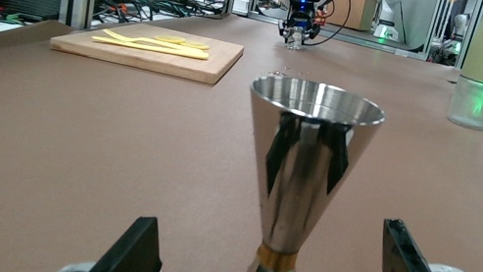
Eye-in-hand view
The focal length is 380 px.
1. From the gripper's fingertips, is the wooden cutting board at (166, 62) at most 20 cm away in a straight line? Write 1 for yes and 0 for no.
0
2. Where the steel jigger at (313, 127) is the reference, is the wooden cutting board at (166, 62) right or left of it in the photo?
Left.
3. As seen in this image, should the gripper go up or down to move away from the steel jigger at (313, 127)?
Down.
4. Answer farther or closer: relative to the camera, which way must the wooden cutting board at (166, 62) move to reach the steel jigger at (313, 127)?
Closer.
